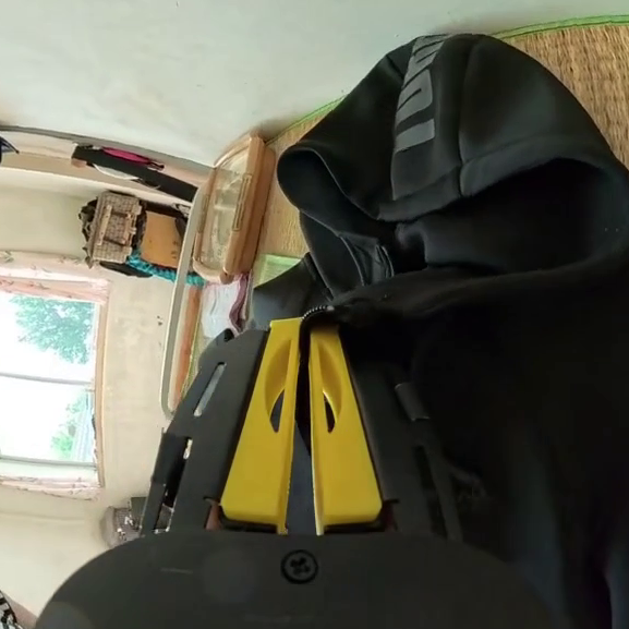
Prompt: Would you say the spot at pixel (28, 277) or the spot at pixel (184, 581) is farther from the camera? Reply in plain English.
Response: Ranking the spot at pixel (28, 277) and the spot at pixel (184, 581) by depth, the farther comes out as the spot at pixel (28, 277).

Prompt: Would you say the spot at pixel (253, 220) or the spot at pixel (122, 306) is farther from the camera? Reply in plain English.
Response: Ranking the spot at pixel (253, 220) and the spot at pixel (122, 306) by depth, the farther comes out as the spot at pixel (122, 306).

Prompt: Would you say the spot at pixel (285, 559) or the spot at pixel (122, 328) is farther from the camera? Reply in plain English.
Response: Ranking the spot at pixel (285, 559) and the spot at pixel (122, 328) by depth, the farther comes out as the spot at pixel (122, 328).

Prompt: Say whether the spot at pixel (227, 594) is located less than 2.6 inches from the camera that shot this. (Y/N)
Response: Y.

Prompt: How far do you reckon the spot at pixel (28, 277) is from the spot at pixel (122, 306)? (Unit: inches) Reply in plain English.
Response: A straight line from the spot at pixel (28, 277) to the spot at pixel (122, 306) would be 44 inches long.

